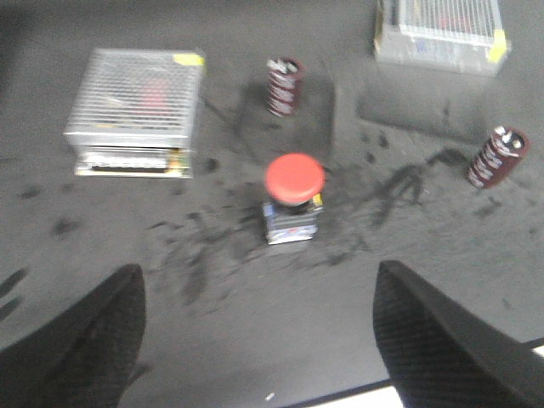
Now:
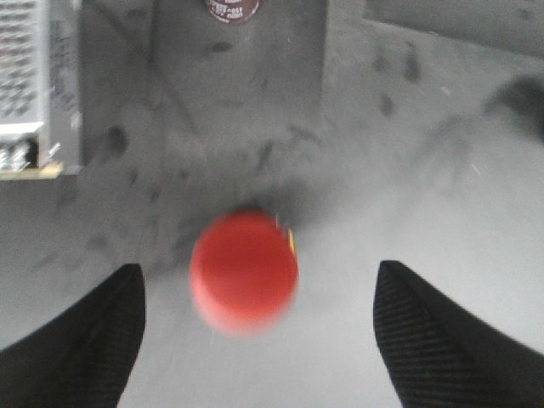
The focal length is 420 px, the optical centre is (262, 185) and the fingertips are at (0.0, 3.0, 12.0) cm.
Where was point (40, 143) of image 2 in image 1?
[182, 147]
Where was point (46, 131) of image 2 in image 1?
[186, 141]
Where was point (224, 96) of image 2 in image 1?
[276, 148]
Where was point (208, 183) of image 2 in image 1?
[264, 189]
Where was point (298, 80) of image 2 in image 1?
[319, 143]
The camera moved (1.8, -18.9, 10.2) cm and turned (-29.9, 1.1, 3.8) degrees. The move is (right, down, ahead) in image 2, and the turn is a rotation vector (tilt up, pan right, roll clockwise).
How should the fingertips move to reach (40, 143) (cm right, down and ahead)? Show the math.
Match in image 1: (182, 147)
Lens distortion: small
Corrected for the turn = (182, 147) rotated by (29.9, -1.1, -3.8) degrees = (144, -103)
Parallax in y = -103 - 143 = -246 px
Pixels from centre = -103 - 185 = -288 px
Depth = (focal length * move down - pixels from centre * move ahead) / parallax = (420 * (-18.9) - (-288) * 10.2) / (-246) = (-7938 - (-2937.6)) / (-246) = -5000.4 / (-246) = 20.3 cm
Right of the camera = (x - centre x) * depth / focal length = (40 - 262) * 20.3 / 420 = -10.7 cm
Down from the camera = (y - centre y) * depth / focal length = (143 - 185) * 20.3 / 420 = -2.0 cm
Offset = (right, down, depth) - fingertips = (-10.7, -2.0, 20.3) - (0.0, 3.0, 12.0) = (-10.7, -5.0, 8.3) cm
Would the fingertips close on that exact spot? no
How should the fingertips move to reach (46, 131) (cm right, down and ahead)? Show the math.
Match in image 1: (186, 141)
Lens distortion: small
Corrected for the turn = (186, 141) rotated by (29.9, -1.1, -3.8) degrees = (148, -112)
Parallax in y = -112 - 131 = -243 px
Pixels from centre = -112 - 185 = -297 px
Depth = (focal length * move down - pixels from centre * move ahead) / parallax = (420 * (-18.9) - (-297) * 10.2) / (-243) = (-7938 - (-3029.4)) / (-243) = -4908.6 / (-243) = 20.2 cm
Right of the camera = (x - centre x) * depth / focal length = (46 - 262) * 20.2 / 420 = -10.4 cm
Down from the camera = (y - centre y) * depth / focal length = (131 - 185) * 20.2 / 420 = -2.6 cm
Offset = (right, down, depth) - fingertips = (-10.4, -2.6, 20.2) - (0.0, 3.0, 12.0) = (-10.4, -5.6, 8.2) cm
Would the fingertips close on that exact spot? no
